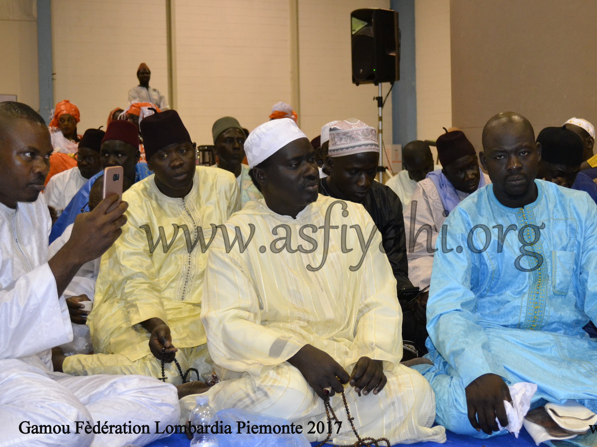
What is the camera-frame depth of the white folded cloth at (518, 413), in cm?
262.3
